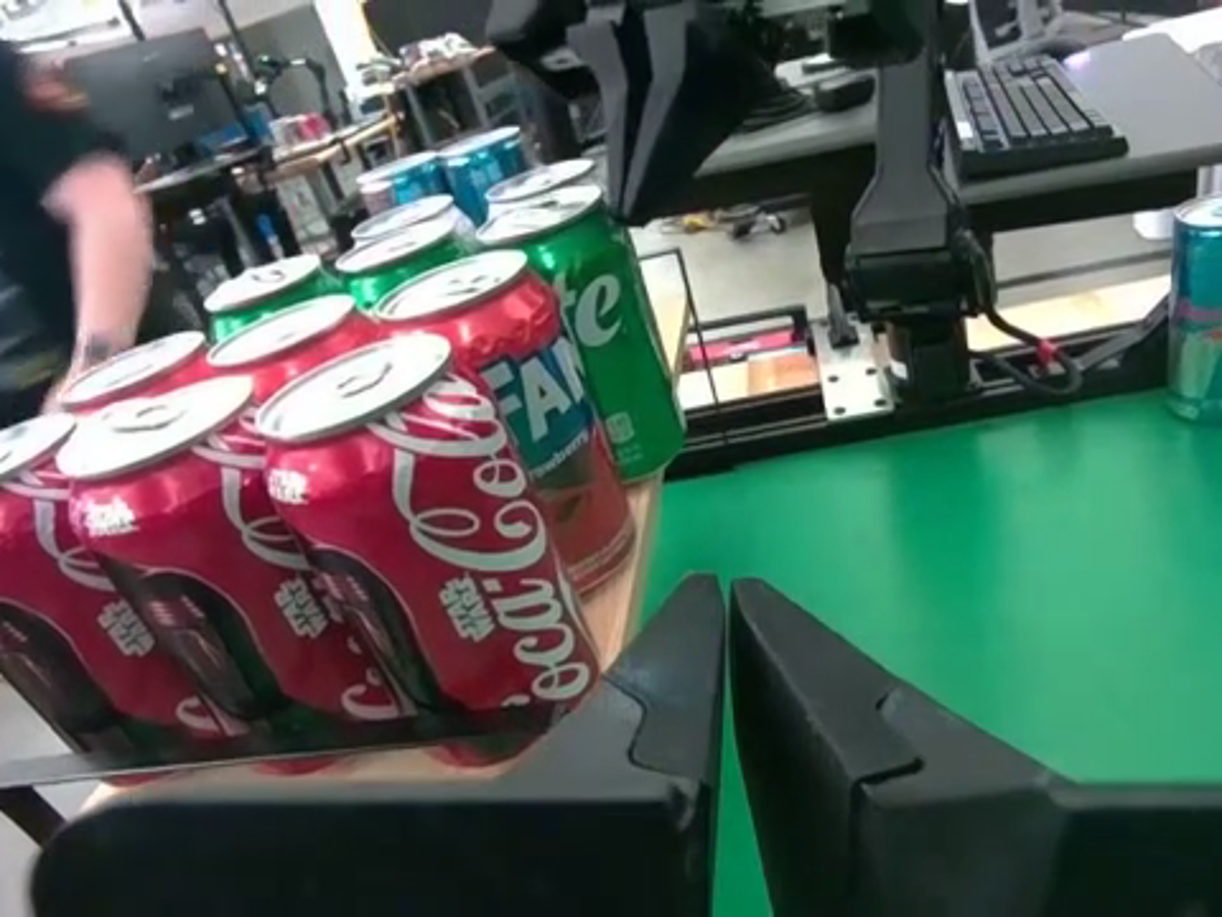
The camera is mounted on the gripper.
### Up or down in the image: which way must the red Coca-Cola can at pixel <174, 518> move to reach the green Sprite can at pixel <558, 227>?
up

### Is the red cola can at pixel <400, 487> wider than a width of 110 mm? Return a boolean.
false

### What horizontal direction, left or right, takes the red Coca-Cola can at pixel <174, 518> to the green Sprite can at pixel <558, 227> in this picture?
right

### Imagine someone sliding the red cola can at pixel <400, 487> over to the red Coca-Cola can at pixel <174, 518>. Right or left, in the image?
left

### Starting from the green Sprite can at pixel <558, 227>, which way in the image do you go to reach the red cola can at pixel <400, 487>: up or down?
down

### From where the camera sits, is the red cola can at pixel <400, 487> closer or farther than the green Sprite can at pixel <558, 227>?
closer

